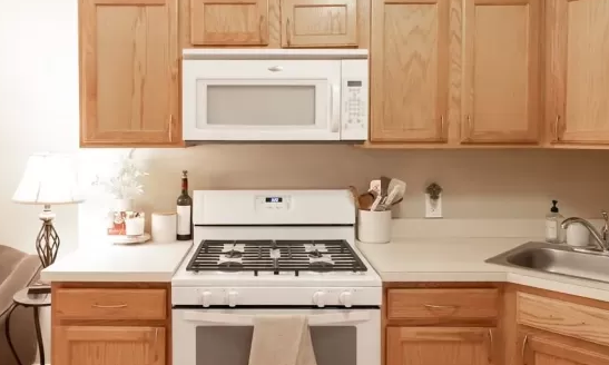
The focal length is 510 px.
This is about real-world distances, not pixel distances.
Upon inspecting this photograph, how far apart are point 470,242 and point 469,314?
612mm

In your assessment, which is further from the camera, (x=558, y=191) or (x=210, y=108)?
(x=558, y=191)

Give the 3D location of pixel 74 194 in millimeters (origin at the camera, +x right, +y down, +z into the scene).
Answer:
(-1070, 54, 2336)

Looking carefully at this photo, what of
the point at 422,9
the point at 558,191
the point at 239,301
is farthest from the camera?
the point at 558,191

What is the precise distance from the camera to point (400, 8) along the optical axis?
2.18 metres

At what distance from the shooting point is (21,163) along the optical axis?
8.99ft

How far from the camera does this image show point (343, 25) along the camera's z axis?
217 centimetres

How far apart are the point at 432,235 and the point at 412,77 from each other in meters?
0.82

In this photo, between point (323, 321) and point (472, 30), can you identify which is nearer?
point (323, 321)

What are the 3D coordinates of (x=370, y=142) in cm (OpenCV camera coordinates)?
(28, -17, 222)

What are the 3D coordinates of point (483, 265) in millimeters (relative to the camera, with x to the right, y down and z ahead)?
(683, 316, 2019)

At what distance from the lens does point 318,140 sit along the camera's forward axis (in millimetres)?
2175

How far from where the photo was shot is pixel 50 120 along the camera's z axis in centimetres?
271

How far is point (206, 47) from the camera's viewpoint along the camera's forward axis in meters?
2.16

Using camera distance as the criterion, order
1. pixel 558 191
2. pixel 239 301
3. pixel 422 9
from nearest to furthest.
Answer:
1. pixel 239 301
2. pixel 422 9
3. pixel 558 191

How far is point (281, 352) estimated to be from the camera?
5.91ft

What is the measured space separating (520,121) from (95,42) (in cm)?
184

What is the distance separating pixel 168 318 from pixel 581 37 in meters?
1.95

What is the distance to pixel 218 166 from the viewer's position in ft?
8.28

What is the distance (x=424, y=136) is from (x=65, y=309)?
5.20 ft

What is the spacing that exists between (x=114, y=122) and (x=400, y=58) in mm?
1254

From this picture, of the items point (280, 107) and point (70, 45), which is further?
point (70, 45)

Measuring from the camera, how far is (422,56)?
2202mm
